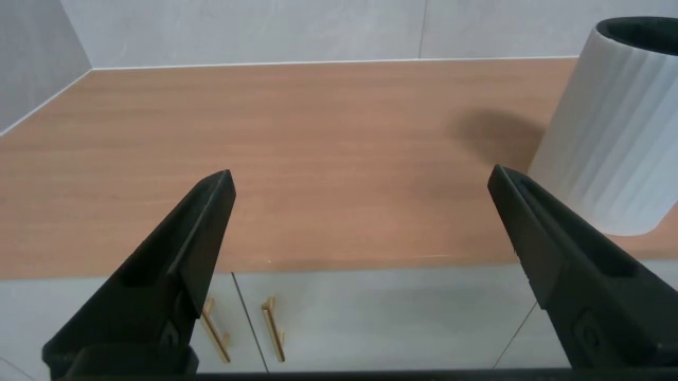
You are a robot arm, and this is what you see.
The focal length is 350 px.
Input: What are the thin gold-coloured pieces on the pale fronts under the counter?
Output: They look like cabinet handles.
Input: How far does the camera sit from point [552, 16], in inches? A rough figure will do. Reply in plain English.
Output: Point [552, 16] is at a depth of 31 inches.
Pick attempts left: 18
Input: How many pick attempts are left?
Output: 18 attempts
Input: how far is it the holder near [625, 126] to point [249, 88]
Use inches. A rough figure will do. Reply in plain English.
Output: The vector from the holder near [625, 126] to point [249, 88] has a length of 25 inches.
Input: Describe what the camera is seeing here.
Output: A mostly empty wood-look countertop sits in front of grey wall panels, with pale cabinet fronts and gold-coloured handles below it. A white ribbed container with a dark inside stands at the right, and two black gripper fingers reach in from the bottom corners.
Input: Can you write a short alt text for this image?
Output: A robot gripper's view of a nearly bare wooden counter above pale cabinets.
